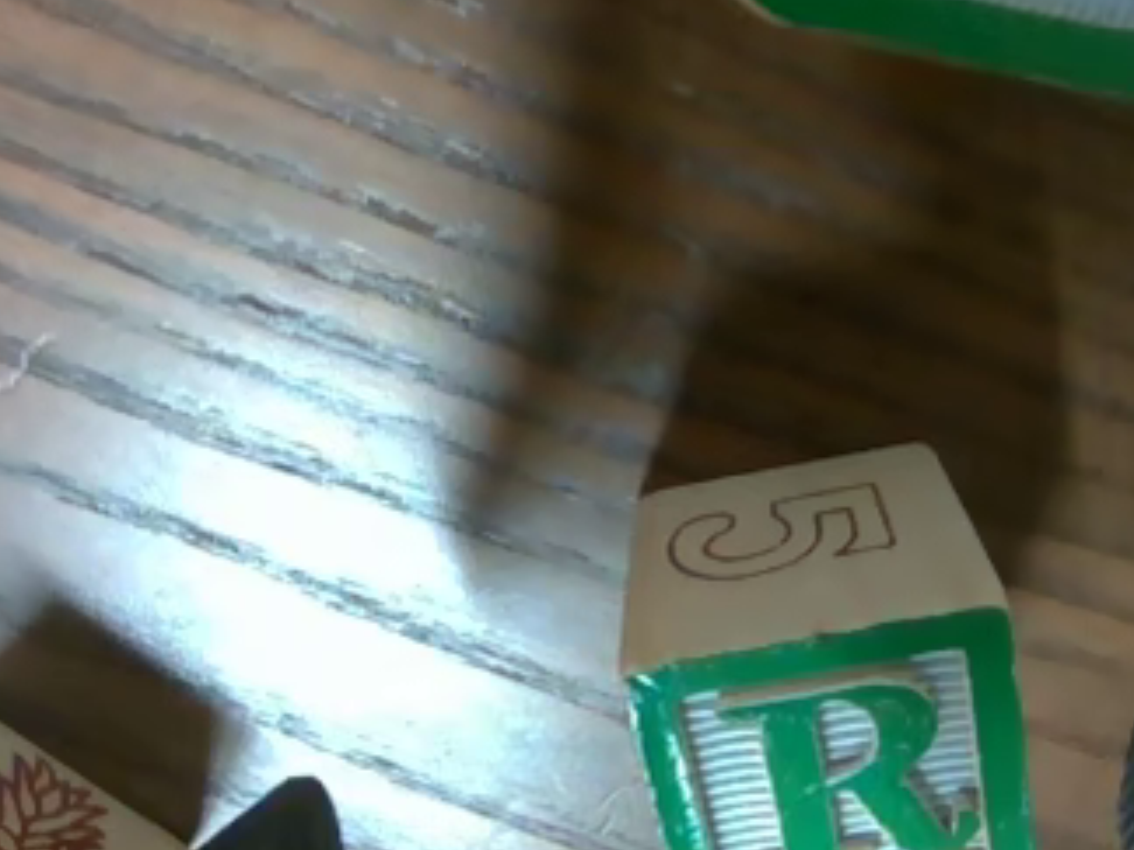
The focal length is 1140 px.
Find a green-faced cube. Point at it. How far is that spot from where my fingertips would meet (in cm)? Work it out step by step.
Where the fingertips would meet: pixel (700, 845), depth ~ 9.5 cm
Green-faced cube: pixel (820, 655), depth ~ 8.5 cm
Ahead = object depth - fingertip depth = 8.5 - 9.5 = -1.0 cm
Right of the fingertips ~ 0.9 cm
Down from the fingertips ~ -1.8 cm
Distance = sqrt(ahead**2 + right**2 + down**2) = sqrt((-1.0)**2 + 0.9**2 + (-1.8)**2) = 2.2 cm
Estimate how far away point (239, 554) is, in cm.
11.4
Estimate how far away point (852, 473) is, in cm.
10.7
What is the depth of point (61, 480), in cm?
11.1
